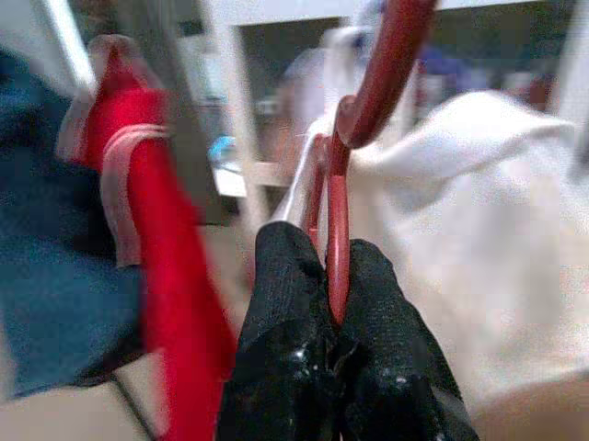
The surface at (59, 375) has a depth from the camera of 27.0cm.
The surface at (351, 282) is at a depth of 7.3cm.
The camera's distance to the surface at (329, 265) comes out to 7.7cm.
